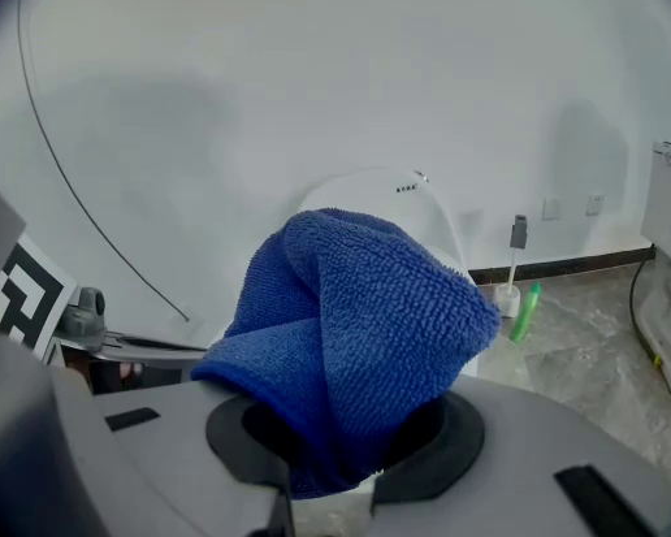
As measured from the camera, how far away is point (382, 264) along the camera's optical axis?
7.5cm

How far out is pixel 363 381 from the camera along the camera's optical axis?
0.070 metres

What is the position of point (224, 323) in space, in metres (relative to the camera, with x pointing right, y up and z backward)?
(-0.433, -0.213, -0.704)

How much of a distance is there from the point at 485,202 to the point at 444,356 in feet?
2.689

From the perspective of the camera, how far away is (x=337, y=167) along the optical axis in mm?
714

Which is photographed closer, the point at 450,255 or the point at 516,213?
the point at 450,255

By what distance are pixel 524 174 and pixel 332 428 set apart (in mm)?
925

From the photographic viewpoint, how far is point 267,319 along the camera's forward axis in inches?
4.09

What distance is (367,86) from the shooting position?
1.699 ft

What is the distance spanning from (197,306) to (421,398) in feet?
2.498

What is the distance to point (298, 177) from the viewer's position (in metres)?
0.782

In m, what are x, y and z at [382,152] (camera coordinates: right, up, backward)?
(0.169, 0.423, -0.638)

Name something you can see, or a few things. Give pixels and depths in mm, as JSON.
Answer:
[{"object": "toilet", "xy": [380, 187], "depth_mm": 441}, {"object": "cloth", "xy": [354, 324], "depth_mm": 76}]

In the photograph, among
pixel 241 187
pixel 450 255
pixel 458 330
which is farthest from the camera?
pixel 241 187

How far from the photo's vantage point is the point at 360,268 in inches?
3.10

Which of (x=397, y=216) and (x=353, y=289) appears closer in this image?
(x=353, y=289)

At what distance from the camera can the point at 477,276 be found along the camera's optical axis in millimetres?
791

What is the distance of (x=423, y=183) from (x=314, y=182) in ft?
1.660
